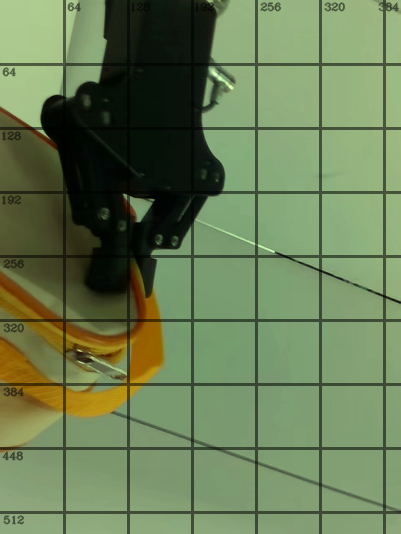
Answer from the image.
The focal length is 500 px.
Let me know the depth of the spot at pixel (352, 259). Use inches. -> 34 inches
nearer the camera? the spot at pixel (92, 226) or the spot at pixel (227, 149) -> the spot at pixel (92, 226)
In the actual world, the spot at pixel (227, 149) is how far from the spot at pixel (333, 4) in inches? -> 10 inches
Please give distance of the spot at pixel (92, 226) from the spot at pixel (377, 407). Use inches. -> 25 inches
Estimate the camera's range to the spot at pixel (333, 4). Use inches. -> 26 inches
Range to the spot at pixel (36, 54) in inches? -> 25 inches
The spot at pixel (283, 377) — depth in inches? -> 28 inches
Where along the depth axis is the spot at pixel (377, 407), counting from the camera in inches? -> 28 inches
